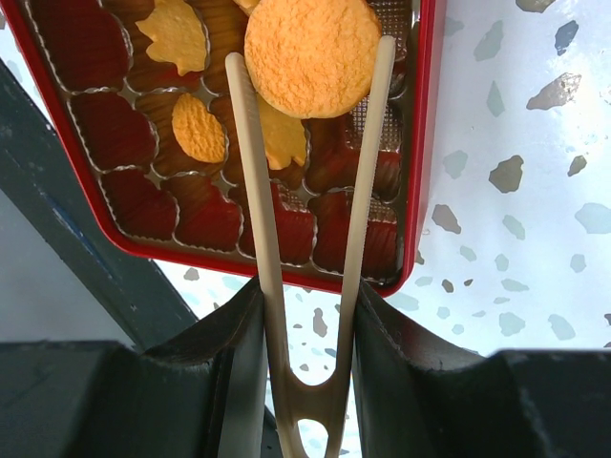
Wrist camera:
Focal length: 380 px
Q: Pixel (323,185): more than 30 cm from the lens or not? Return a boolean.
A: false
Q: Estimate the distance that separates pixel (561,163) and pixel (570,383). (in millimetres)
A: 173 mm
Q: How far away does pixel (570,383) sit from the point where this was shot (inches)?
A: 1.3 in
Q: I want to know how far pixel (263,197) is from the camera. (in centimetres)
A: 11.8 cm
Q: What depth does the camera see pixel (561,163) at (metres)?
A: 0.171 m
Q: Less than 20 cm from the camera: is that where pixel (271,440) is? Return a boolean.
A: false
